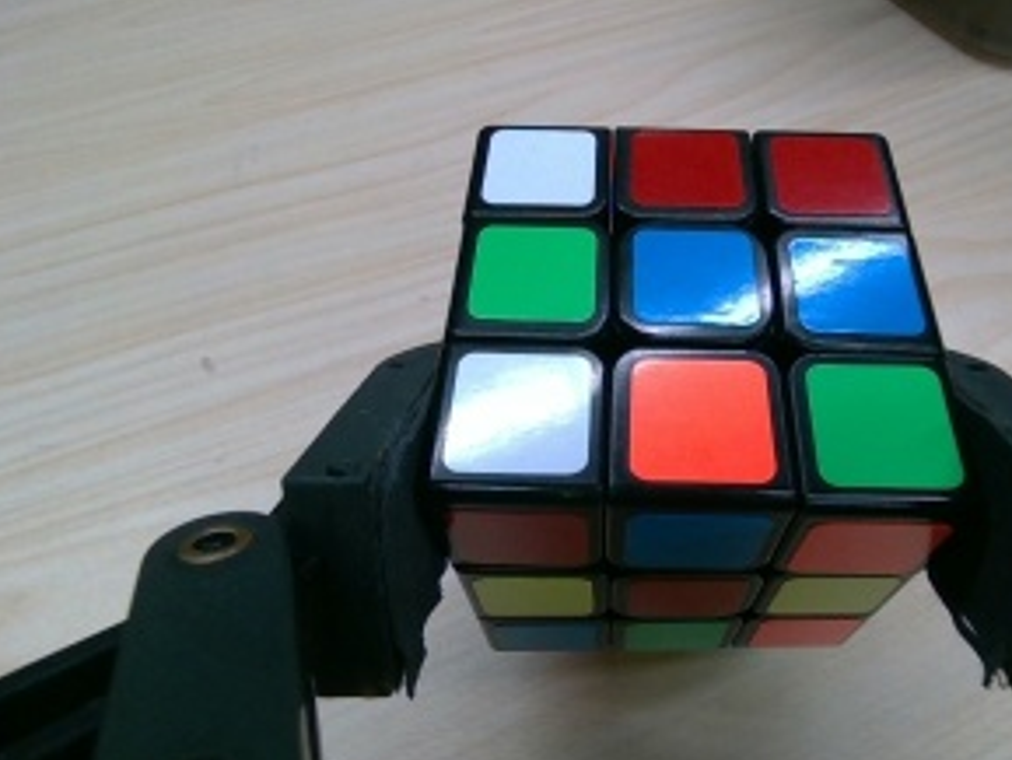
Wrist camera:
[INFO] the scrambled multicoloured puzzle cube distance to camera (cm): 8.2
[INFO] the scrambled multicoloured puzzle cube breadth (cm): 5.2
